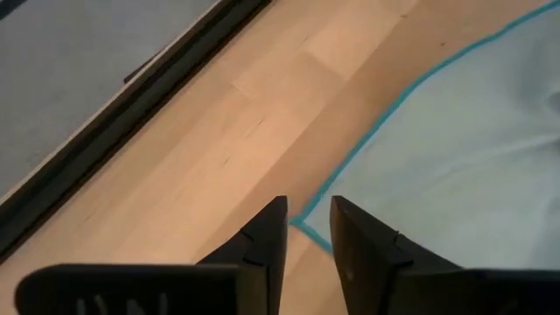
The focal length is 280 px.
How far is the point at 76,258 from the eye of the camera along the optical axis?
20.1 cm

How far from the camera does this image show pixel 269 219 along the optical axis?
8.1 centimetres

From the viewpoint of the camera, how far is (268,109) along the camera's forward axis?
229 mm

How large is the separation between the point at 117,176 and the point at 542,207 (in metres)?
0.333

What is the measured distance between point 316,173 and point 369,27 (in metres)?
0.140

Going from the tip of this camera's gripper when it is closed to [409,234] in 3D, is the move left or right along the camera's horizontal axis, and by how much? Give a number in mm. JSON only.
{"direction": "right", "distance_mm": 86}

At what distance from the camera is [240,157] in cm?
22.1

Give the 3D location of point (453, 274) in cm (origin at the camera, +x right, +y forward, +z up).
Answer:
(2.3, 3.8, -1.5)

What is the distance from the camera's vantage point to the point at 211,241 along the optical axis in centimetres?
20.7

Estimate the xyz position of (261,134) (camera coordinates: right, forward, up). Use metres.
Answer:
(-0.017, 0.225, 0.021)

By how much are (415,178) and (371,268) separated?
180 millimetres

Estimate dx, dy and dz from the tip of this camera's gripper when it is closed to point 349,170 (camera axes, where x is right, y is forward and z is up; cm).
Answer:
(4.2, 11.2, 1.1)

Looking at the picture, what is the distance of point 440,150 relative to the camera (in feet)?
0.750

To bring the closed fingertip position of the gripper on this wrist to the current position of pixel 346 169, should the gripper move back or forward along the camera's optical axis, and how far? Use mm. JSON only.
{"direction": "forward", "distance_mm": 113}

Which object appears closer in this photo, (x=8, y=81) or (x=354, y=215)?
(x=354, y=215)

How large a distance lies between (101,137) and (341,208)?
0.195 metres

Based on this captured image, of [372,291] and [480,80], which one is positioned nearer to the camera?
[372,291]

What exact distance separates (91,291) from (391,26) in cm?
28.1

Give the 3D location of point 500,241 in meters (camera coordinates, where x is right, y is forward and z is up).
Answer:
(0.169, 0.216, -0.063)

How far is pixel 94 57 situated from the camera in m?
0.231

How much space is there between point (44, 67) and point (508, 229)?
39.3cm

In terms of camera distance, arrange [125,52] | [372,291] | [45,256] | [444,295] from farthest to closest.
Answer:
[125,52] > [45,256] > [372,291] > [444,295]

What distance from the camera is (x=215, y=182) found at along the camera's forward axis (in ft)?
0.708

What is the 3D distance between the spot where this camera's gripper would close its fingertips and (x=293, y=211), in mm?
106

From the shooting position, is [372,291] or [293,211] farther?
[293,211]

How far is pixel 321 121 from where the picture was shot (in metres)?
0.229

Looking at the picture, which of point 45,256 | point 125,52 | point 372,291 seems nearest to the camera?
point 372,291
